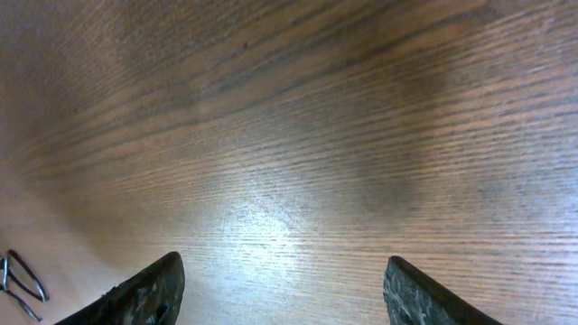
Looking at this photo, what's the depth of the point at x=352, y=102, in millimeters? 102 mm
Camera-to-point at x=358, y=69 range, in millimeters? 96 mm
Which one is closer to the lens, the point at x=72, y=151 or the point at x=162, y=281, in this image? the point at x=162, y=281
